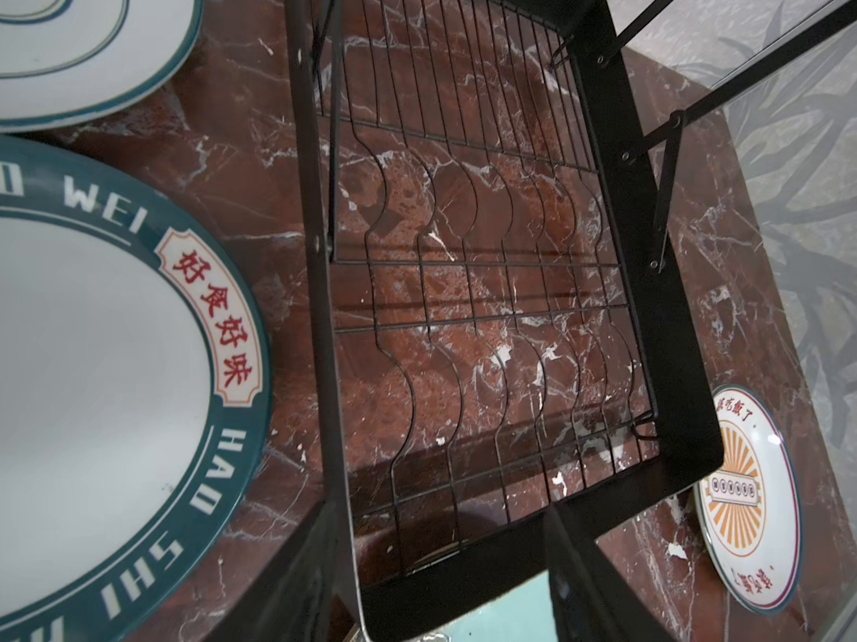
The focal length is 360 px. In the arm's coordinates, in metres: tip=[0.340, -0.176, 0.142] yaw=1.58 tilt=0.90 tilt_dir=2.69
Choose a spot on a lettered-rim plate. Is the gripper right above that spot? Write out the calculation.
Lettered-rim plate: at (91, 609)
Going straight down, the gripper lands at: (332, 480)
Offset right in the image ≈ -0.091 m
Offset up in the image ≈ -0.038 m
Image right, in the arm's axes = (cos(yaw), sin(yaw)) = (cos(1.58), sin(1.58)) = (-0.009, 1.000)
Image up, in the arm's axes = (-sin(yaw), cos(yaw)) = (-1.000, -0.009)
Move = offset right × image right + offset up × image up = -0.091 × (-0.009, 1.000) + (-0.038) × (-1.000, -0.009) = (0.039, -0.091) m
Target = tip + move = (0.340, -0.176) + (0.039, -0.091) = (0.379, -0.267) m
Length of the move = √(0.039² + (-0.091)²) = 0.099 m
Lined up (within 0.02 m)? 0.099 ≥ 0.02, so no
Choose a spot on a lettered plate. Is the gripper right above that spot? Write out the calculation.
Lettered plate: at (102, 389)
Going straight down, the gripper lands at: (332, 480)
Offset right in the image ≈ -0.107 m
Offset up in the image ≈ 0.040 m
Image right, in the arm's axes = (cos(yaw), sin(yaw)) = (cos(1.58), sin(1.58)) = (-0.009, 1.000)
Image up, in the arm's axes = (-sin(yaw), cos(yaw)) = (-1.000, -0.009)
Move = offset right × image right + offset up × image up = -0.107 × (-0.009, 1.000) + 0.040 × (-1.000, -0.009) = (-0.039, -0.107) m
Target = tip + move = (0.340, -0.176) + (-0.039, -0.107) = (0.301, -0.283) m
Length of the move = √((-0.039)² + (-0.107)²) = 0.114 m
Lined up (within 0.02 m)? 0.114 ≥ 0.02, so no
